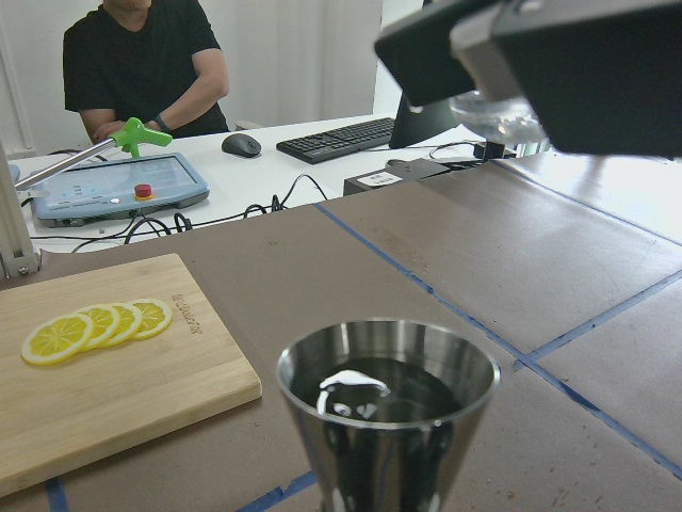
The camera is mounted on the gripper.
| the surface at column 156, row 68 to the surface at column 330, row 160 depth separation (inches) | 8.5 |
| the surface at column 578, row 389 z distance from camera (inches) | 17.7 |
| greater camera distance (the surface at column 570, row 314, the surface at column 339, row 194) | surface at column 339, row 194 |
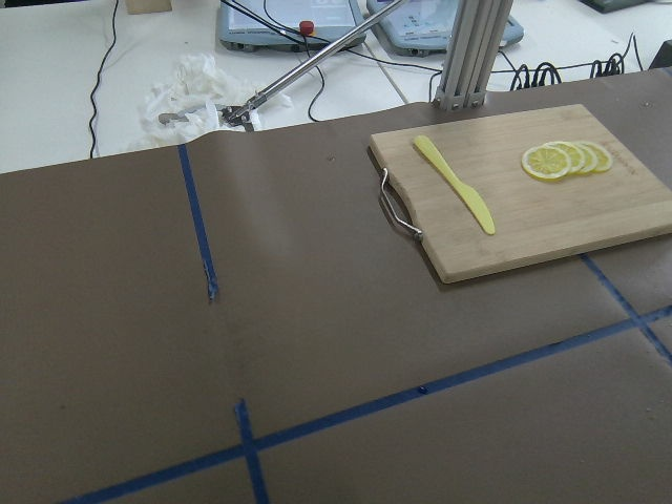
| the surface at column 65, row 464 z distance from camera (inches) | 15.2 |
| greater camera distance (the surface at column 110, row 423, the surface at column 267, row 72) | surface at column 267, row 72 |
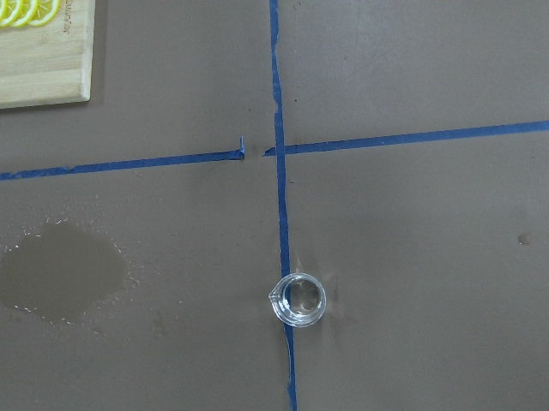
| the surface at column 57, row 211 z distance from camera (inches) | 19.1 |
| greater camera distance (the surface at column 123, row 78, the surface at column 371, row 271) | surface at column 123, row 78 |
